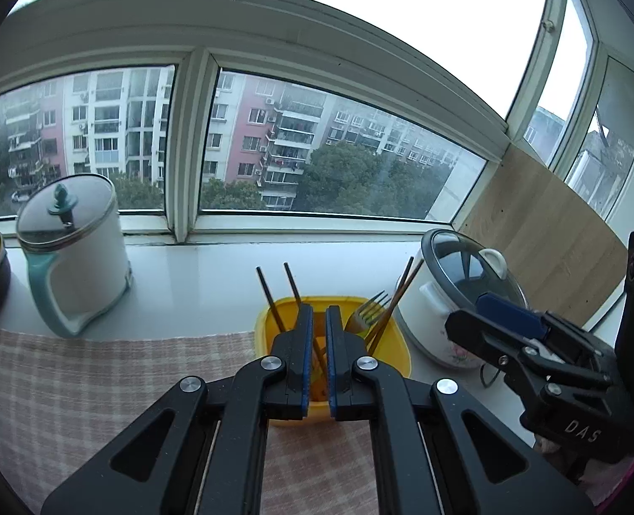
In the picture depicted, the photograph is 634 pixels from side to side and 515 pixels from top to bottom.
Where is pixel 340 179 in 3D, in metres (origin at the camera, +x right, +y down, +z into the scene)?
(0.054, -0.176, 0.568)

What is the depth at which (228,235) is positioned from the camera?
49.7 centimetres

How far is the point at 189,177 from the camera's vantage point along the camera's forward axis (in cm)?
38.4

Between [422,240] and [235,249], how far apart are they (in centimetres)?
34.7

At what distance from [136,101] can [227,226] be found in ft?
0.987

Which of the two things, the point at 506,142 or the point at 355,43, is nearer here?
the point at 355,43

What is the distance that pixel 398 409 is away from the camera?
59mm

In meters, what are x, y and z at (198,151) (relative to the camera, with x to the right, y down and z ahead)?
(-0.193, -0.172, 0.365)

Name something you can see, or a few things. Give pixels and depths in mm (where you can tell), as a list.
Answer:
- fork (369, 307): 274 mm
- checked cloth (86, 381)
- white lidded electric pot (77, 250)
- wooden board (535, 234): 570 mm

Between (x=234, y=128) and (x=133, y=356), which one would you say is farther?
(x=234, y=128)

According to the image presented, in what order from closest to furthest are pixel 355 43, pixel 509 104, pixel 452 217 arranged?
pixel 355 43 → pixel 509 104 → pixel 452 217

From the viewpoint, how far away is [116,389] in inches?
8.54

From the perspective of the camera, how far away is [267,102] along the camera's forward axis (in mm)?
383

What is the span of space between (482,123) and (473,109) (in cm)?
6.9

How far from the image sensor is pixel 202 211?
0.484 meters

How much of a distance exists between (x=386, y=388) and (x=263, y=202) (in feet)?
1.671

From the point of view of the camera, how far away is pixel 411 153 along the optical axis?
583 mm

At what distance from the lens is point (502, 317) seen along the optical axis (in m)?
0.141
